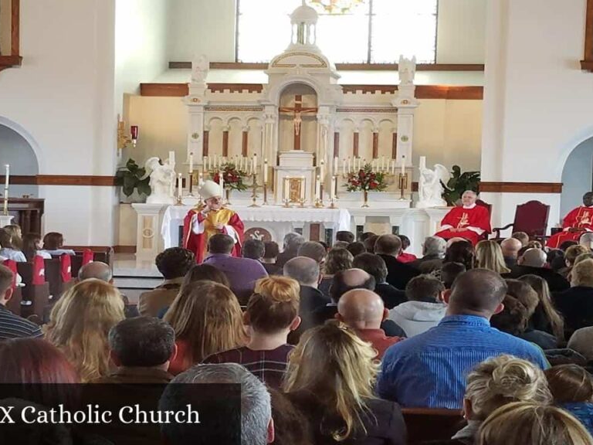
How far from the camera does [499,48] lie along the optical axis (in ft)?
52.5

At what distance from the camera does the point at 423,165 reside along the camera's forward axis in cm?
1587

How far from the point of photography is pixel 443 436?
3.38 m

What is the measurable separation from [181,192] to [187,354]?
1076 centimetres

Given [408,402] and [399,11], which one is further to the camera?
[399,11]

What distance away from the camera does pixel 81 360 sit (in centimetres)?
396

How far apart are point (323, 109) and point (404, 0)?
451 cm

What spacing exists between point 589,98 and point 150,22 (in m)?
8.42

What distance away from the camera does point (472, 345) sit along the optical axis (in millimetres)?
3993

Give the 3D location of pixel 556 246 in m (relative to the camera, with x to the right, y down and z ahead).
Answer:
(3.41, 0.32, 12.62)

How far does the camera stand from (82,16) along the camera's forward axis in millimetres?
16171

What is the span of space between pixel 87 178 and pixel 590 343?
12.4 metres

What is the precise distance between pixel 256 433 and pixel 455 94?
15971 millimetres

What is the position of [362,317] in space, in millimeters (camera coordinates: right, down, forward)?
(305, 440, 4407)

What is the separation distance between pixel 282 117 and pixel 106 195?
3.44 meters

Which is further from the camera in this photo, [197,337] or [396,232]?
[396,232]

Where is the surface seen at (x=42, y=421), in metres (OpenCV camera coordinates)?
(-0.61, 0.48, 2.29)

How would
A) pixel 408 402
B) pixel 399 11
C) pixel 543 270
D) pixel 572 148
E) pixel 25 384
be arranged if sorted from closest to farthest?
pixel 25 384
pixel 408 402
pixel 543 270
pixel 572 148
pixel 399 11

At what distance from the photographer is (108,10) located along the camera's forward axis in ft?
53.1

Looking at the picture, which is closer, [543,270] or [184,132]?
[543,270]

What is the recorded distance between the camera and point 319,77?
16772 mm

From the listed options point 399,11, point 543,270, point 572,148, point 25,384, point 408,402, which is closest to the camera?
point 25,384

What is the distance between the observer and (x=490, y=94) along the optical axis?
16.1 metres
